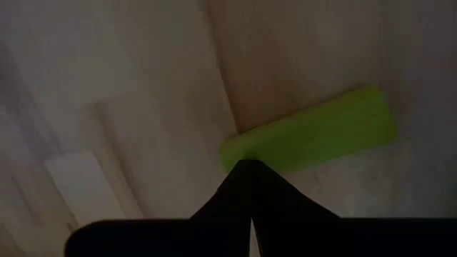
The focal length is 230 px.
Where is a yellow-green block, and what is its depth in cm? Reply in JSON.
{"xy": [314, 135], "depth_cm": 10.5}
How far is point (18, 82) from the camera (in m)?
0.135
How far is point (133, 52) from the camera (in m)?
0.117
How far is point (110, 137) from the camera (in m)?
0.137
